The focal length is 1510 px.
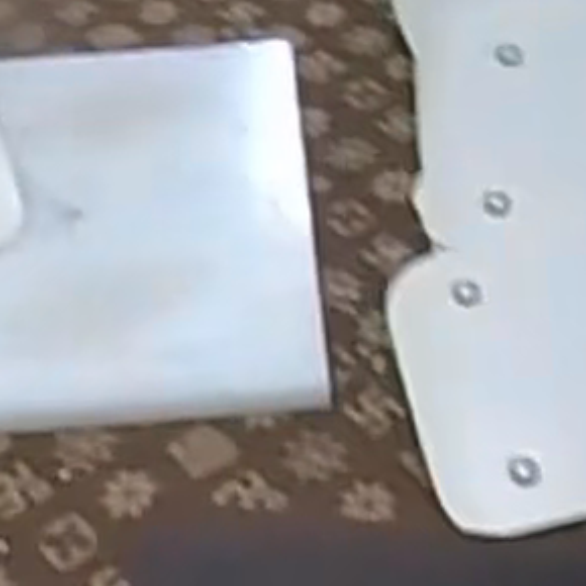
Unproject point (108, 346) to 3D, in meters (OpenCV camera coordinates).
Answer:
(-0.079, 0.022, 0.647)

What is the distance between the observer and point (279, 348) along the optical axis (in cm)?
64.0

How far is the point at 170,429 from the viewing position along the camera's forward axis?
62.6 centimetres

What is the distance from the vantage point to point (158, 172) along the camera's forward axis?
0.708 metres

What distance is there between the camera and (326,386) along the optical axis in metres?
0.630

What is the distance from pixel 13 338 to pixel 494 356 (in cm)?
20.4

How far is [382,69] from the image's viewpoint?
784mm

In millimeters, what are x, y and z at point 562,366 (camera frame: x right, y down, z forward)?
(108, 29, 613)

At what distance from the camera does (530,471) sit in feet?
1.945

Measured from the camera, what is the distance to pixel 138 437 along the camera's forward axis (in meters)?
0.625

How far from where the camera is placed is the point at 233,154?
0.710 m

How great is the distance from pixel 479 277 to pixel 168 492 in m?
0.154

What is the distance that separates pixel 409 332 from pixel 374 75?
20.5cm

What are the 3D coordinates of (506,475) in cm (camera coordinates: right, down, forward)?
(8.2, 7.0, 59.3)

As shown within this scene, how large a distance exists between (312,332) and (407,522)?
0.307ft

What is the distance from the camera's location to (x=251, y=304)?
65.5cm

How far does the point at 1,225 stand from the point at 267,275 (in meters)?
0.127
